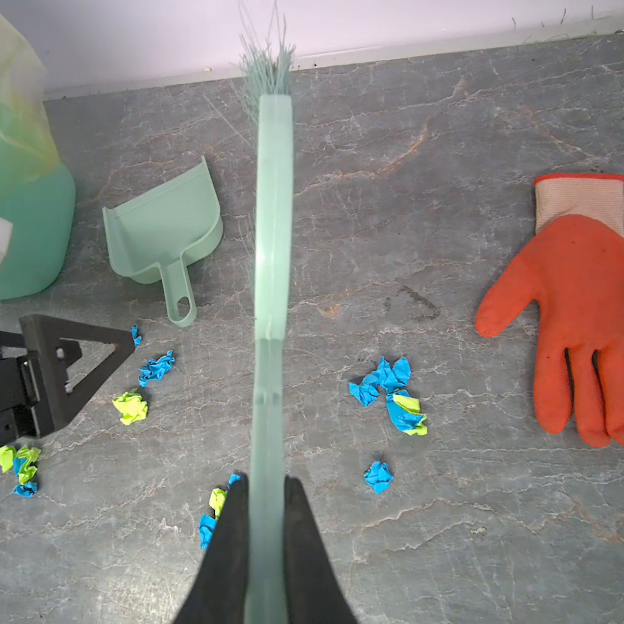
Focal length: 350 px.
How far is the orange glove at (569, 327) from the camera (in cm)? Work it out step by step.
Actual size: about 21.3 cm
Edge pixels: (534, 189), (601, 447)
Size in the image = sqrt((601 - 534)^2 + (447 - 189)^2) = 267 px
Depth = focal length * actual size / size in the image = 350 * 21.3 / 267 = 27.9 cm
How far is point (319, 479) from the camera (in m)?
0.310
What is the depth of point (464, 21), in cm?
41.9
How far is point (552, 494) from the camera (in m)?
0.270
